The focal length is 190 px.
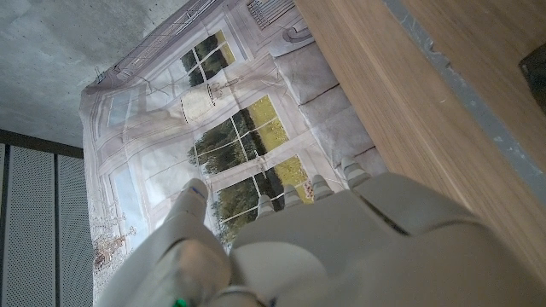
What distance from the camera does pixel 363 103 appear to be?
1.377 ft

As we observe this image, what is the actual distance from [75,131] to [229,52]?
126.9 cm

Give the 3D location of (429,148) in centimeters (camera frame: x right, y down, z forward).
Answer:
(23.5, -1.2, 27.8)

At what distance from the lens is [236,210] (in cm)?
45.9

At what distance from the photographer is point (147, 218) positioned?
20.30 inches

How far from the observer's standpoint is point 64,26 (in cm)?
77.4

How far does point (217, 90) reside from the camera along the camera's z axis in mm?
624

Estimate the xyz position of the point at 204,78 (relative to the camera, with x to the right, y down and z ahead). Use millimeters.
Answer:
(-231, -263, 680)

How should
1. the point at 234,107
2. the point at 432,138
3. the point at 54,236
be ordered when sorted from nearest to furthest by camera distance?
the point at 432,138 → the point at 234,107 → the point at 54,236

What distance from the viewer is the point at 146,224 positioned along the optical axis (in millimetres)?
516

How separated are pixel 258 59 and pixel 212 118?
23.5cm

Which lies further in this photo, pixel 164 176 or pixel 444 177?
pixel 164 176

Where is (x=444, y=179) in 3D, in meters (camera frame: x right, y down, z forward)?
(0.254, 0.029, 0.275)

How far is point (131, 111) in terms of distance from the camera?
687 mm

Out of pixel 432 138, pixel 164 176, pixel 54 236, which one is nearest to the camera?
pixel 432 138

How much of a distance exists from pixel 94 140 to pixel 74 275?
3.009ft

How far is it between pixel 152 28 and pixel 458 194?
1198mm

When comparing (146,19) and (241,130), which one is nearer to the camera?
(241,130)

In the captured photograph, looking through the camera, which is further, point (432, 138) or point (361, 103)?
point (361, 103)

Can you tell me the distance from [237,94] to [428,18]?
0.48m

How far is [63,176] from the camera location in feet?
3.97

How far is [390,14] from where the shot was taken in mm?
244

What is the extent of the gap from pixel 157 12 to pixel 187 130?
62.8 cm
